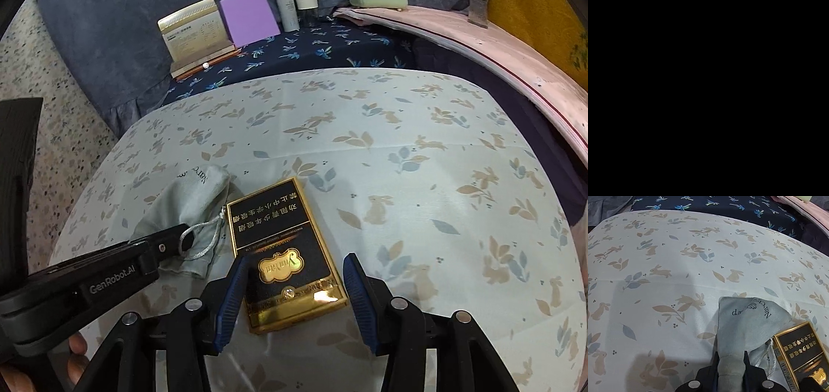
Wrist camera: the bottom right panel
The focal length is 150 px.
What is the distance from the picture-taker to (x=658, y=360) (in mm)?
110

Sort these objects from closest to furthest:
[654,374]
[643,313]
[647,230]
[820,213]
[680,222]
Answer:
[654,374] < [643,313] < [647,230] < [680,222] < [820,213]

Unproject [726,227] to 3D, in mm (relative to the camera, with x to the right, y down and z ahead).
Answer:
(30, -126, 260)

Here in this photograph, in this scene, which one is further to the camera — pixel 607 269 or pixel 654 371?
pixel 607 269

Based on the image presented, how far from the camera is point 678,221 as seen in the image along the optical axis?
0.26 m

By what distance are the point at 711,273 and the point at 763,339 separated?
0.329 ft

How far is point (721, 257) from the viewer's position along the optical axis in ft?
0.66

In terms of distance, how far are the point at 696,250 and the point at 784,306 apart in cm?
13.8

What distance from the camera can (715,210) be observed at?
0.40m

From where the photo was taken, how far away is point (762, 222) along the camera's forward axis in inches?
19.68

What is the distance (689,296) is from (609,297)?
0.09 m

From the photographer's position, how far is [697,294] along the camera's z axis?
0.16m

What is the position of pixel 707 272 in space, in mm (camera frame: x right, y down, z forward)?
(-2, -26, 179)

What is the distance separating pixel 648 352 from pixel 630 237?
200 millimetres

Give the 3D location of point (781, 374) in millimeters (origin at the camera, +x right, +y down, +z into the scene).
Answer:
(66, 74, 111)

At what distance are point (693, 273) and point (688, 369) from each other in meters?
0.11

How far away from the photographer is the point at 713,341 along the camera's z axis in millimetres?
127

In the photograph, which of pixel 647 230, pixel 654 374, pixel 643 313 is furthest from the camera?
pixel 647 230

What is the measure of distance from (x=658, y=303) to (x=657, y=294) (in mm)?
12

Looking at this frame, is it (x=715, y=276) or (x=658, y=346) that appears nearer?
(x=658, y=346)

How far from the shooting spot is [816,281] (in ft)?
0.67

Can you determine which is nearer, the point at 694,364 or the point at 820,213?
the point at 694,364

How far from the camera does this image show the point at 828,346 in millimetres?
134
